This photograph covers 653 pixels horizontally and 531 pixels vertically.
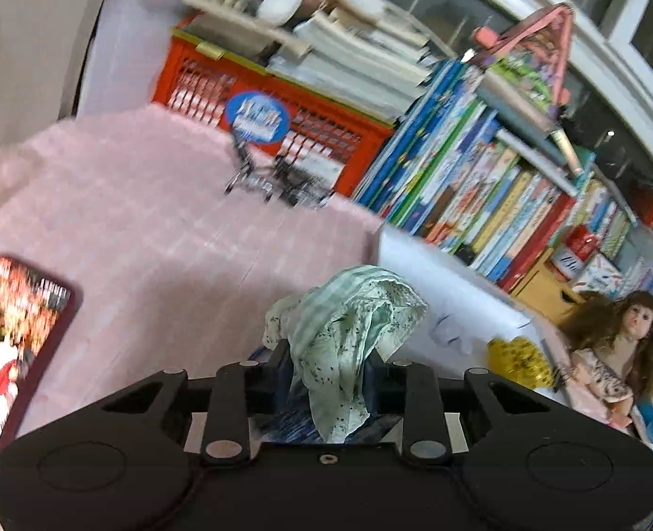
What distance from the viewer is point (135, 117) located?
0.429 meters

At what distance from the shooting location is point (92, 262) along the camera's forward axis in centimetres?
21.7

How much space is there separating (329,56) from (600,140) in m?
0.762

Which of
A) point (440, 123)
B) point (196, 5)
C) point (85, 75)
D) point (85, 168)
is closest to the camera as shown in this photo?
point (85, 168)

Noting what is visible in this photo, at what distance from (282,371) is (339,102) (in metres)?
0.436

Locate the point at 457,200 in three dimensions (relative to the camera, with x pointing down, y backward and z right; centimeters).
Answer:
(-11.3, -57.3, 22.8)

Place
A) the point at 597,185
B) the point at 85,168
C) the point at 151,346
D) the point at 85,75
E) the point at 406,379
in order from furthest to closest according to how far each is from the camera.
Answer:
the point at 597,185 > the point at 85,75 > the point at 85,168 > the point at 151,346 > the point at 406,379

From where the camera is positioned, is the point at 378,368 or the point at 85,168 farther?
the point at 85,168

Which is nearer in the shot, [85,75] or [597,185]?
[85,75]

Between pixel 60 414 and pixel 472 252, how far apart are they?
0.660 m

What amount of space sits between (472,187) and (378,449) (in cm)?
58.3

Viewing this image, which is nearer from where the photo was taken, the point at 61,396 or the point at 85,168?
the point at 61,396

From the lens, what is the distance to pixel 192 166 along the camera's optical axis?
0.398 metres

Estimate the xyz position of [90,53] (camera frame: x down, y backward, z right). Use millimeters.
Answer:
(-266, -301, -298)

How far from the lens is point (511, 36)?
47.0cm

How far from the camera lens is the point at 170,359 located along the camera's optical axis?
0.198 m

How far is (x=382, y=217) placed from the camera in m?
0.583

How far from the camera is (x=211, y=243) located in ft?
1.002

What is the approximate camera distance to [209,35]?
42.9cm

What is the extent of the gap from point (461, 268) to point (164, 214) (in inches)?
19.75

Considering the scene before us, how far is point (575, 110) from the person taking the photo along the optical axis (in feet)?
2.056

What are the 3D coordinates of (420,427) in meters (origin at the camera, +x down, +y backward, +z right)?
(0.035, -0.067, 0.020)

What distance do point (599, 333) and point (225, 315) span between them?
0.644 metres
